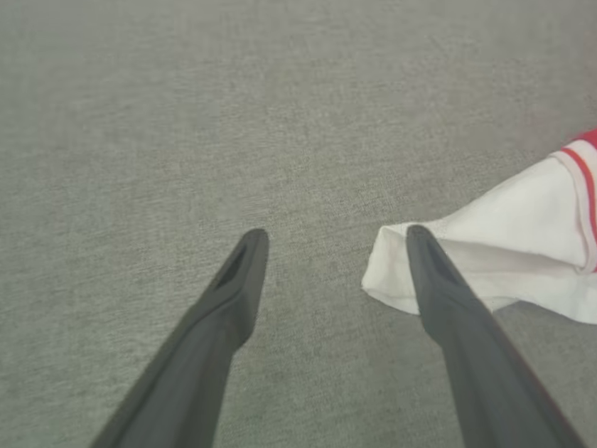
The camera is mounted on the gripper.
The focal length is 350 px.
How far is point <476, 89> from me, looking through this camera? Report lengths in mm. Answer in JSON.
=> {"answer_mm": 209}
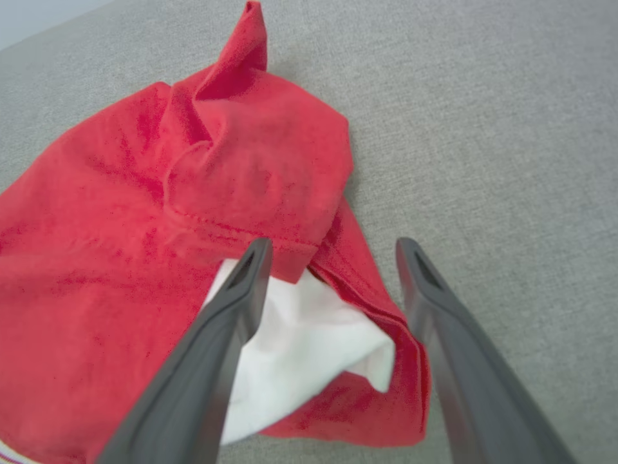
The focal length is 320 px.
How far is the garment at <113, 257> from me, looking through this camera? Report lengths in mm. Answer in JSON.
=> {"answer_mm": 172}
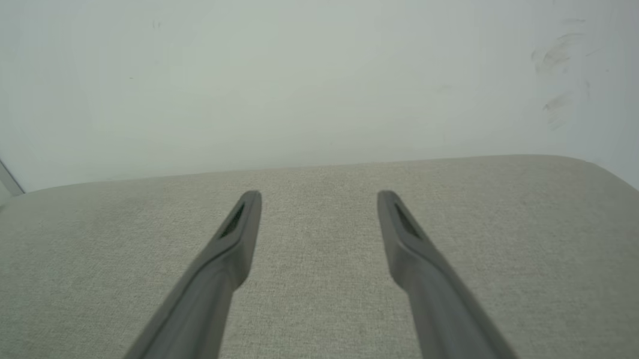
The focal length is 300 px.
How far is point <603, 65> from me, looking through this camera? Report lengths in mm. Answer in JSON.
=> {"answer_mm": 510}
